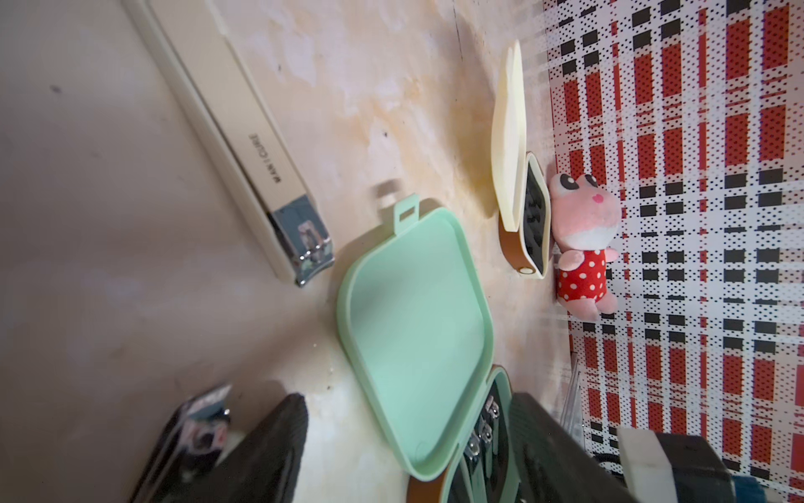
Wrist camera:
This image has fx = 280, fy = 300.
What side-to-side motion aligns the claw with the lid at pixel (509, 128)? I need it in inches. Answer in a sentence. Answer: Seen from the wrist camera, the lid at pixel (509, 128) is offset from the fingertips by 2.6 inches right.
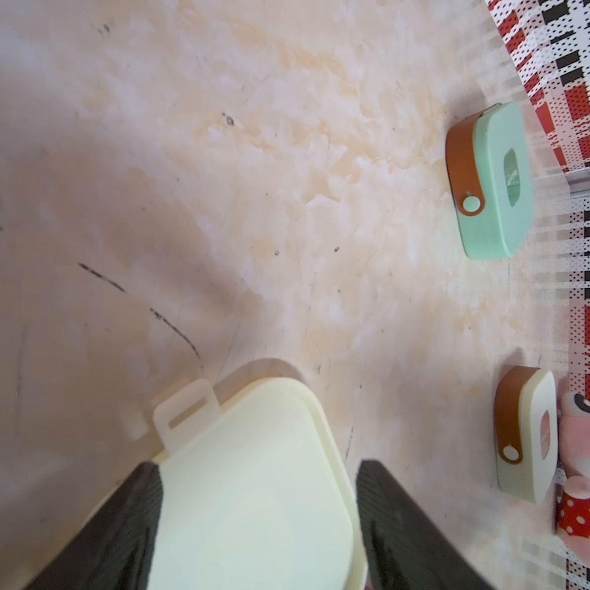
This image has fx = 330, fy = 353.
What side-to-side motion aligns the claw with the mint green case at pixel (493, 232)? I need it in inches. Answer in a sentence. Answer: Seen from the wrist camera, the mint green case at pixel (493, 232) is offset from the fingertips by 7.0 inches right.
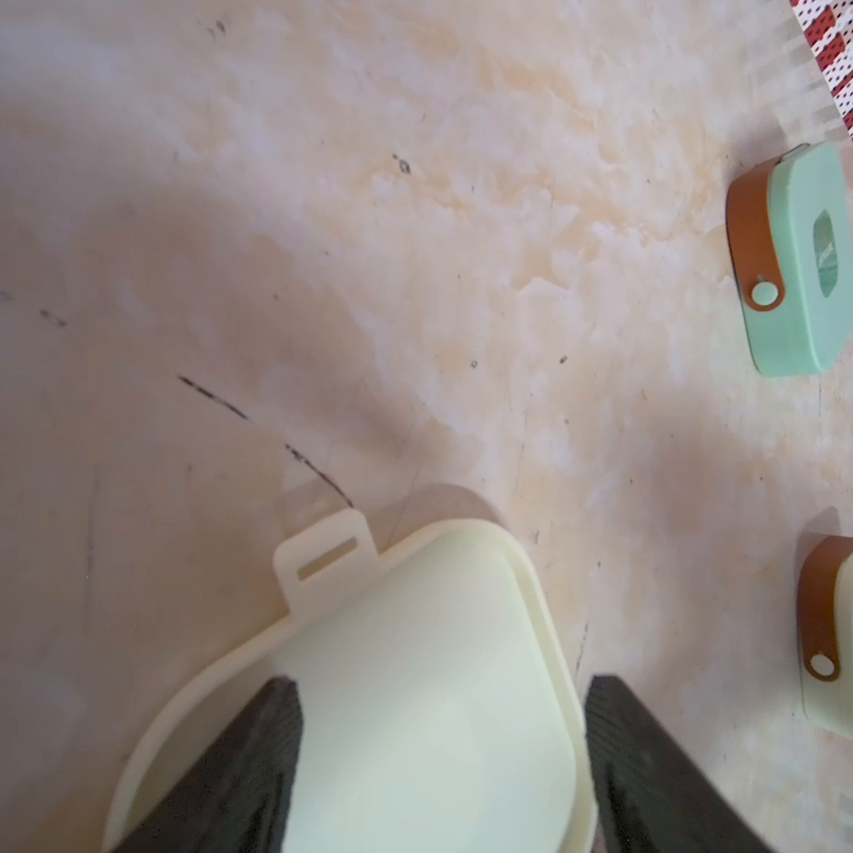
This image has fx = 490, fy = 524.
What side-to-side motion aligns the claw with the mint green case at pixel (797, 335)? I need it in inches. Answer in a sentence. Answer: Seen from the wrist camera, the mint green case at pixel (797, 335) is offset from the fingertips by 7.1 inches right.
